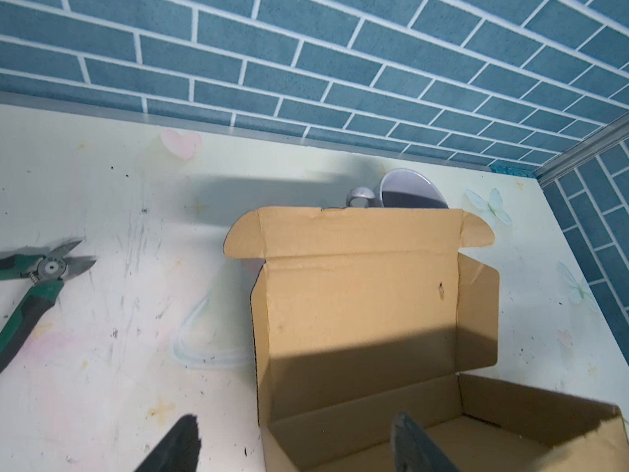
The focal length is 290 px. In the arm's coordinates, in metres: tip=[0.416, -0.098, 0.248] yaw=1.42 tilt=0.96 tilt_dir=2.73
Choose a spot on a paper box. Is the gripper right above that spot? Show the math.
Paper box: at (374, 306)
Going straight down, the gripper lands at: (211, 406)
Error right in the picture: about 0.162 m
Error up in the picture: about 0.095 m
Picture right, in the arm's axes = (cos(yaw), sin(yaw)) = (cos(1.42), sin(1.42)) = (0.150, 0.989)
Picture up, in the arm's axes = (-sin(yaw), cos(yaw)) = (-0.989, 0.150)
Move = error right * picture right + error up * picture up = 0.162 * (0.150, 0.989) + 0.095 * (-0.989, 0.150) = (-0.070, 0.174) m
Goal = tip + move = (0.416, -0.098) + (-0.070, 0.174) = (0.346, 0.076) m
Length of the move = sqrt((-0.070)^2 + 0.174^2) = 0.188 m
Lined up (within 0.02 m)? 0.188 >= 0.02, so no
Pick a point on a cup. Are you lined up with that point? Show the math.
Cup: at (403, 190)
Going straight down, the gripper lands at: (211, 406)
Error right in the picture: about 0.233 m
Error up in the picture: about 0.262 m
Picture right, in the arm's axes = (cos(yaw), sin(yaw)) = (cos(1.42), sin(1.42)) = (0.150, 0.989)
Picture up, in the arm's axes = (-sin(yaw), cos(yaw)) = (-0.989, 0.150)
Move = error right * picture right + error up * picture up = 0.233 * (0.150, 0.989) + 0.262 * (-0.989, 0.150) = (-0.224, 0.270) m
Goal = tip + move = (0.416, -0.098) + (-0.224, 0.270) = (0.192, 0.172) m
Length of the move = sqrt((-0.224)^2 + 0.270^2) = 0.351 m
Lined up (within 0.02 m)? 0.351 >= 0.02, so no
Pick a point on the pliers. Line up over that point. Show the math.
Pliers: at (50, 270)
Going straight down, the gripper lands at: (211, 406)
Error right in the picture: about -0.168 m
Error up in the picture: about 0.113 m
Picture right, in the arm's axes = (cos(yaw), sin(yaw)) = (cos(1.42), sin(1.42)) = (0.150, 0.989)
Picture up, in the arm's axes = (-sin(yaw), cos(yaw)) = (-0.989, 0.150)
Move = error right * picture right + error up * picture up = -0.168 * (0.150, 0.989) + 0.113 * (-0.989, 0.150) = (-0.137, -0.149) m
Goal = tip + move = (0.416, -0.098) + (-0.137, -0.149) = (0.279, -0.247) m
Length of the move = sqrt((-0.137)^2 + (-0.149)^2) = 0.202 m
Lined up to begin with (within 0.02 m)? 0.202 >= 0.02, so no
